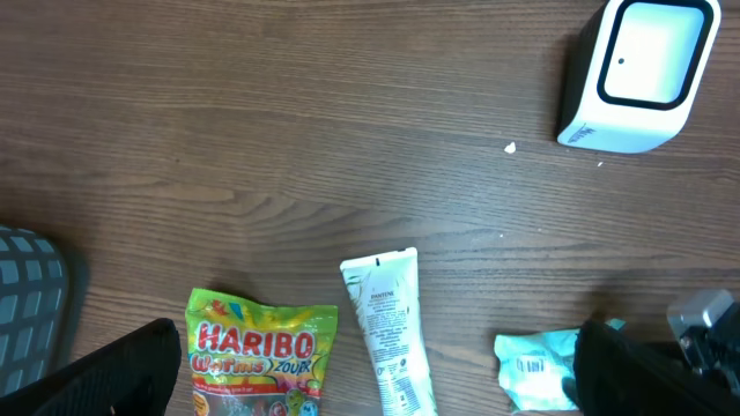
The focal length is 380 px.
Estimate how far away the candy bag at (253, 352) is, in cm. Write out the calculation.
Physical size ≈ 12.9 cm
Opposite edges: (189, 352), (330, 352)
Apparent size = 330 - 189 = 141 px
Distance = focal length · physical size / apparent size = 380 · 12.9 / 141 = 34.8 cm
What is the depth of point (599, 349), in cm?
8.2
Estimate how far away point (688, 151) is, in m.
0.372
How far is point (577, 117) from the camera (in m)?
0.329
